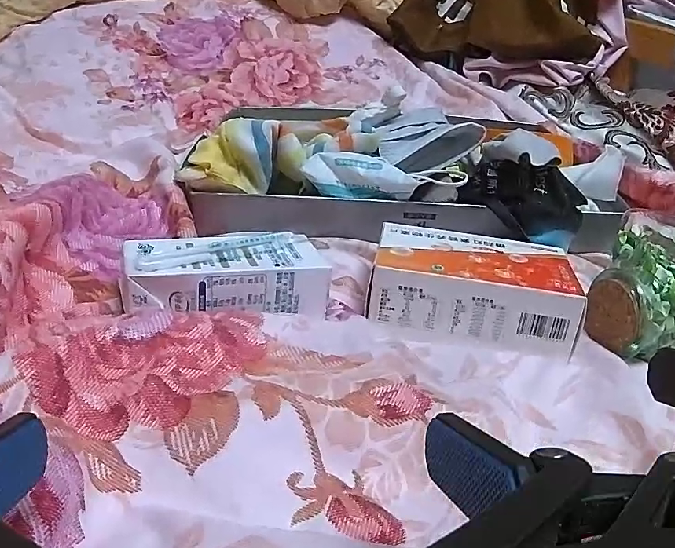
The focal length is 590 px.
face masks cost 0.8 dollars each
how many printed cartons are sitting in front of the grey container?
two
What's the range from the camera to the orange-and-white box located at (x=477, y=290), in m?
0.322
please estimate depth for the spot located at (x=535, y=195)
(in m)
0.416
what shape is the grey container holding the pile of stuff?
a long rectangle
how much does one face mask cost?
one face mask costs 0.8 dollars.
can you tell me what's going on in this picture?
a gripper is reaching over a pink floral cloth with printed cartons, a glass jar of green bits and a grey container full of masks and other odds and ends.
